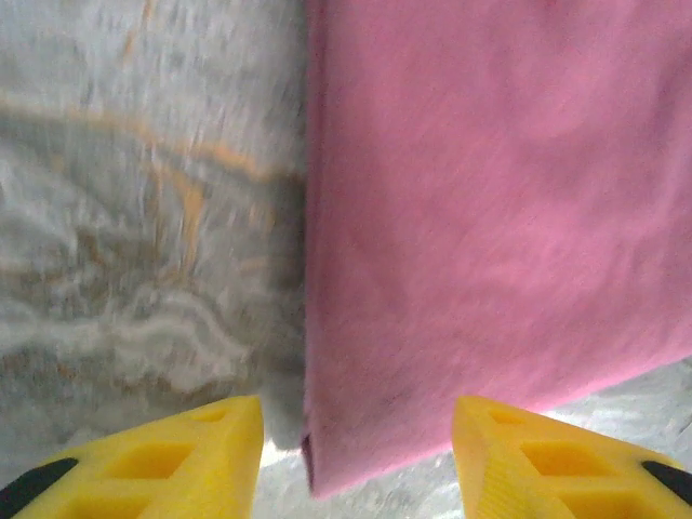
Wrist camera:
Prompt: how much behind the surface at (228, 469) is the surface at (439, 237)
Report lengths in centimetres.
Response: That's about 2.7 centimeters.

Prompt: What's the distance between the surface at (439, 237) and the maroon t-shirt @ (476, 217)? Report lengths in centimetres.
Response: Roughly 1.2 centimeters.

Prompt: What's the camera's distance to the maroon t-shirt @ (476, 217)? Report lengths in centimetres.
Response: Its depth is about 10.4 centimeters.

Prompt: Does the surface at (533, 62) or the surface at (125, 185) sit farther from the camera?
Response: Looks like the surface at (533, 62).

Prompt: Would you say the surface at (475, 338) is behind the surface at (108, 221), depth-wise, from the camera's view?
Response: yes

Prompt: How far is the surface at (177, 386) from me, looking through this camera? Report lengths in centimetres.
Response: Estimated at 9.4 centimeters.

